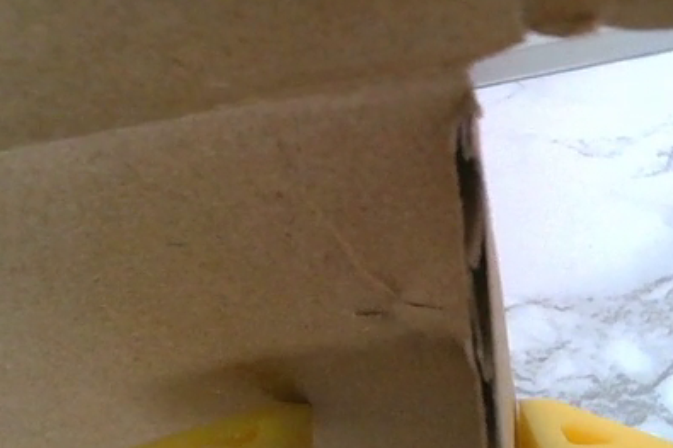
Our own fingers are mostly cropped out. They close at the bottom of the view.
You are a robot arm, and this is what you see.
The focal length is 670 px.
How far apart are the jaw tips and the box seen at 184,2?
6.5 centimeters.
